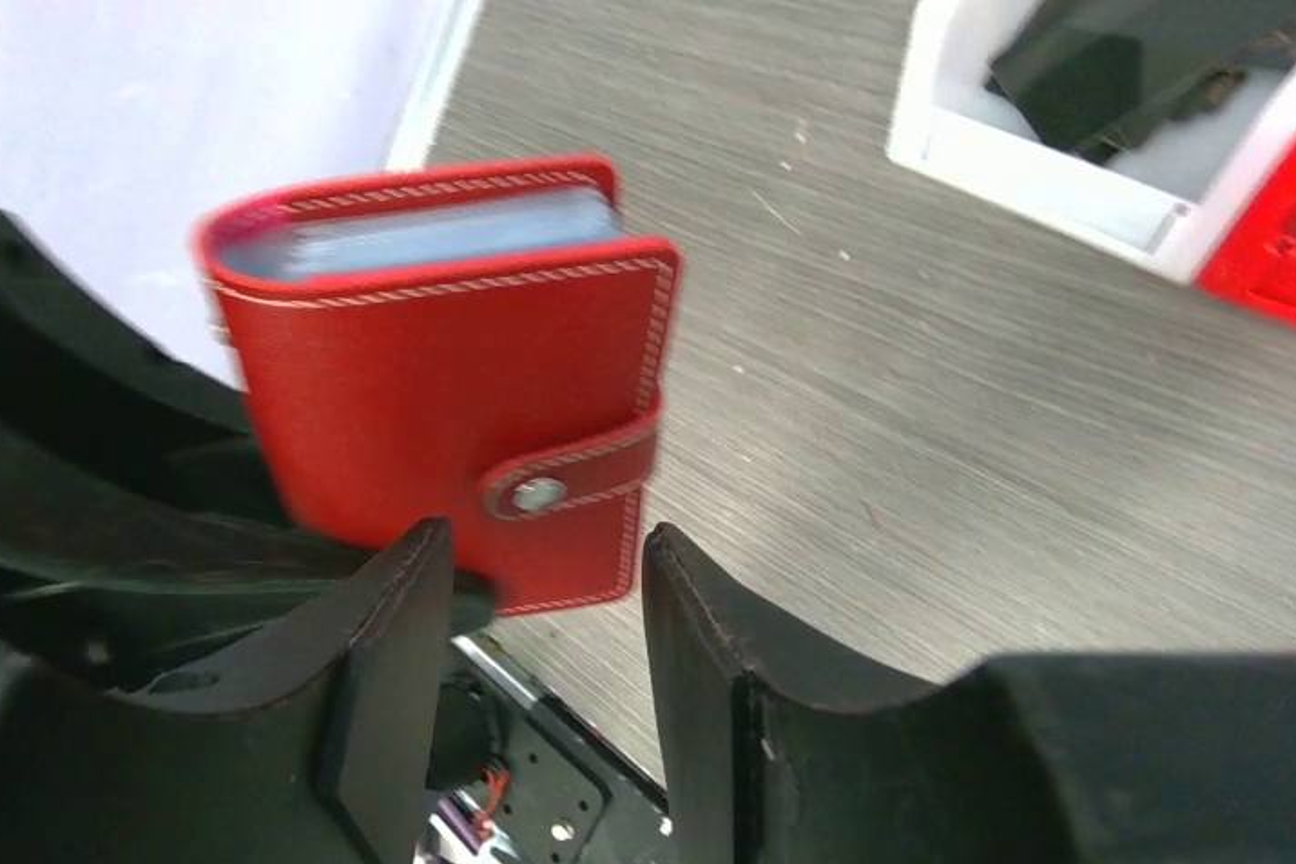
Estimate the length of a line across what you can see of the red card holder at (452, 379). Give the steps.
Actual size: about 7.2 cm
Opposite edges: (252, 416), (660, 371)
Size in the image = sqrt((660 - 252)^2 + (416 - 371)^2) = 410 px
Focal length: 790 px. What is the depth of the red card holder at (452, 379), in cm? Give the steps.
Distance = focal length * actual size / size in the image = 790 * 7.2 / 410 = 13.9 cm
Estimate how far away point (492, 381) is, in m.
0.133
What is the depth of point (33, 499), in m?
0.120
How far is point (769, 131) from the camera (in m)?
0.389
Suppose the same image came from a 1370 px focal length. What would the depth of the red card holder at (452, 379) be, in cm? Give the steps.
Distance = focal length * actual size / size in the image = 1370 * 7.2 / 410 = 24.1 cm
